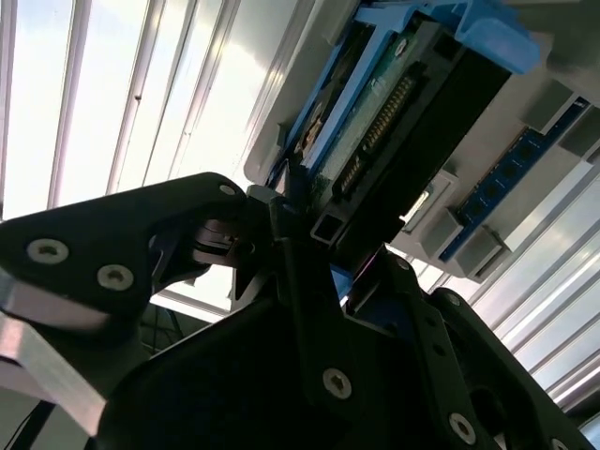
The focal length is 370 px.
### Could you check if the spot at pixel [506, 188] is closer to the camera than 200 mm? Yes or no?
No

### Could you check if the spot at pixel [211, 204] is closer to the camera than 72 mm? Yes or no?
No

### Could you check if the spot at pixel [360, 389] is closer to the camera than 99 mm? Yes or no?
Yes

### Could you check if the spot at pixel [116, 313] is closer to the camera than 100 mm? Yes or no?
Yes

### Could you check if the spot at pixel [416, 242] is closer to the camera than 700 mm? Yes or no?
Yes

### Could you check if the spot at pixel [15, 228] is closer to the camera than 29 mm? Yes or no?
No

